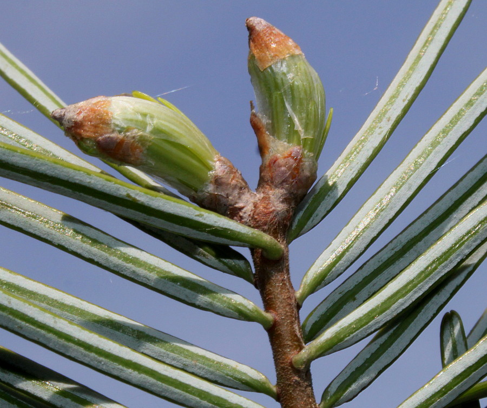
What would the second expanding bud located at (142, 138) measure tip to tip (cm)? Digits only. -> 1.1
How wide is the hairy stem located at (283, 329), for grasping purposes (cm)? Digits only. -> 0.2
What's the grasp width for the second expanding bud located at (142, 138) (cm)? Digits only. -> 0.4
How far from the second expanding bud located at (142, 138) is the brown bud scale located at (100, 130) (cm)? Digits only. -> 0.3
